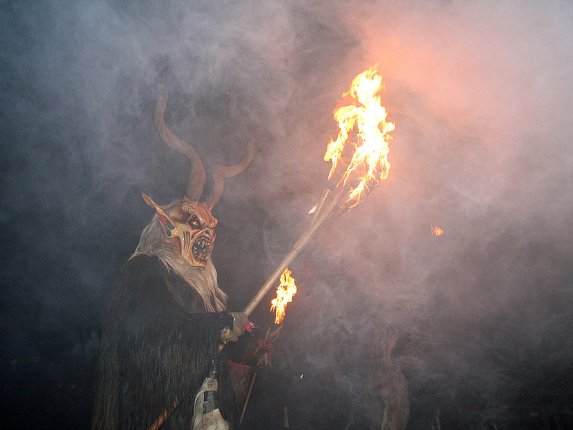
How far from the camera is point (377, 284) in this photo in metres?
3.08

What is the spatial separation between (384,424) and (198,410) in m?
1.56

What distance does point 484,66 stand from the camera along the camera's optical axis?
2835 millimetres

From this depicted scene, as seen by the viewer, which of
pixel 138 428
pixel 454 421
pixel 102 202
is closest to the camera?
pixel 138 428

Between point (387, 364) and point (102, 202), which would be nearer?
point (102, 202)

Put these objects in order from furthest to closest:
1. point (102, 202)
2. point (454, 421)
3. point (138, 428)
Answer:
1. point (454, 421)
2. point (102, 202)
3. point (138, 428)

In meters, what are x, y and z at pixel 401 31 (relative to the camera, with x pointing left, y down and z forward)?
(-0.92, -1.47, 2.71)

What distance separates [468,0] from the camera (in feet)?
8.64

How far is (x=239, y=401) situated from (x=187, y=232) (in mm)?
1185

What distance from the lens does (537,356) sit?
2669mm

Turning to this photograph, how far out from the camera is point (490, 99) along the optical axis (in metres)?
2.91

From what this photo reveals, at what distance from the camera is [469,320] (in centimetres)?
288

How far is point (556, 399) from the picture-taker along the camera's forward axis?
100 inches

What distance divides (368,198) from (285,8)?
168 centimetres

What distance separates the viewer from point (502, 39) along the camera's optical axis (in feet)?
9.05

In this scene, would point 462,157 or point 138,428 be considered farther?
point 462,157

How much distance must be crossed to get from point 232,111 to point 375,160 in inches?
47.8

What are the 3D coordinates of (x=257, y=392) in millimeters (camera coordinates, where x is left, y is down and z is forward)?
(206, 1265, 2422)

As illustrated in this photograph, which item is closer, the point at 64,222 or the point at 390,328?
the point at 64,222

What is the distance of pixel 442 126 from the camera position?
121 inches

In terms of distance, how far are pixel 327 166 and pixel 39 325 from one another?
2.36 m

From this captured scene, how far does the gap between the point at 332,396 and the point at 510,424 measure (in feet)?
4.41

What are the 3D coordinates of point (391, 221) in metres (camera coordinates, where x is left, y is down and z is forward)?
(-1.00, 0.06, 3.24)
